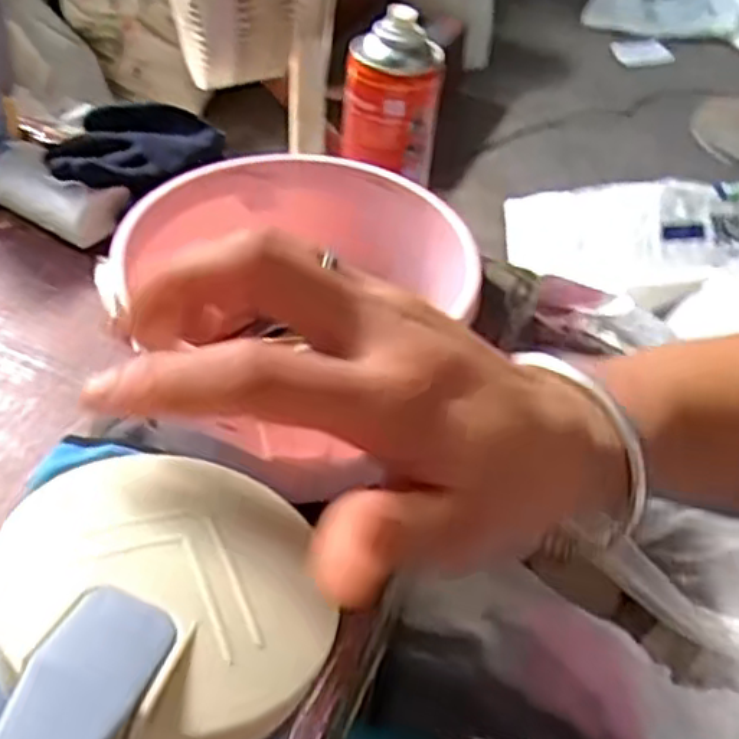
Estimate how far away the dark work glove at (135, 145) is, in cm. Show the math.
Edge pixels: (47, 151), (224, 151)
Real size: about 16.2 cm
Size in pixels = 224 - 47 = 177 px
Focal length: about 880 px
Depth = focal length * real size / size in pixels = 880 * 16.2 / 177 = 80.5 cm
